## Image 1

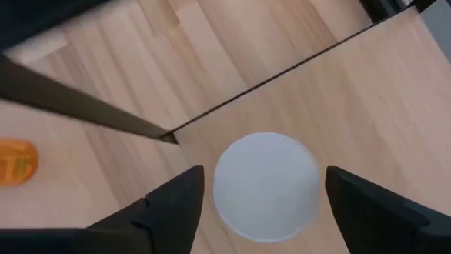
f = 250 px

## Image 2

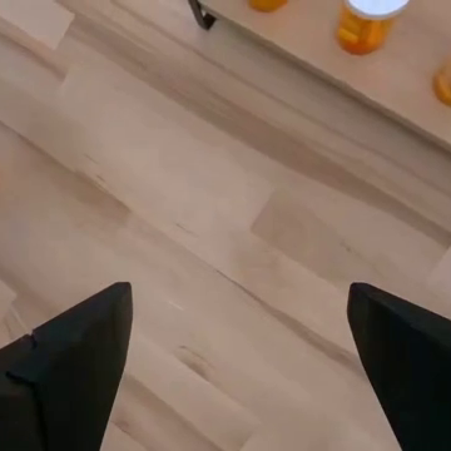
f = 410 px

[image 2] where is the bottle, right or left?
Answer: right
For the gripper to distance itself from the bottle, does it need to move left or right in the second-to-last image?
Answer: right
